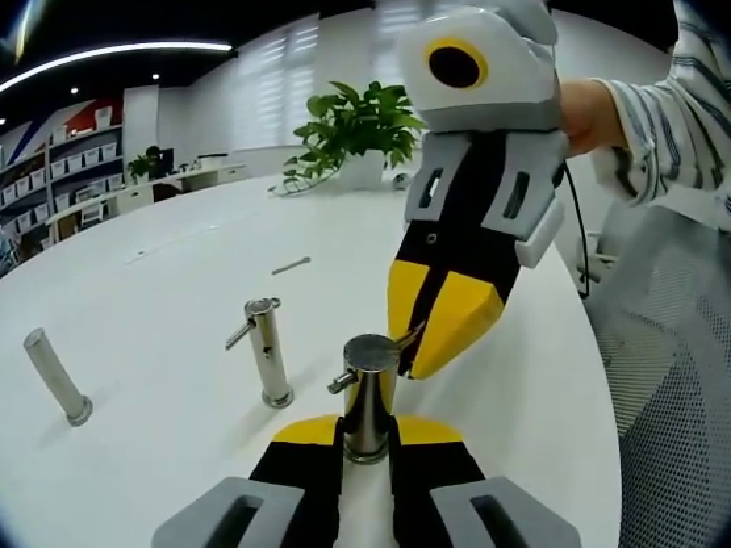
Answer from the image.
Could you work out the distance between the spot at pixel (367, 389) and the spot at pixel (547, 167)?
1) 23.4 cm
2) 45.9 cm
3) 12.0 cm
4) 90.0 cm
3
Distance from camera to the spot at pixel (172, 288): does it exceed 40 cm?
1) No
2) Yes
1
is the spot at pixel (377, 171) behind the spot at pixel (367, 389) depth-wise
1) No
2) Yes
2
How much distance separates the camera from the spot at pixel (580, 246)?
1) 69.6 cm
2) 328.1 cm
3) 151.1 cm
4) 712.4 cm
3
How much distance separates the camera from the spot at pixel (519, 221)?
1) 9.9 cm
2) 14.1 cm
1
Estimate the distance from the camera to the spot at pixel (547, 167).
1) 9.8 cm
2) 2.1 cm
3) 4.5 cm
1
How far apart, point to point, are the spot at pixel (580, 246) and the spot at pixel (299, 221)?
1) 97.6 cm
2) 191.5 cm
2
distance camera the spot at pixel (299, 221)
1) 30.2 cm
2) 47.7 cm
2
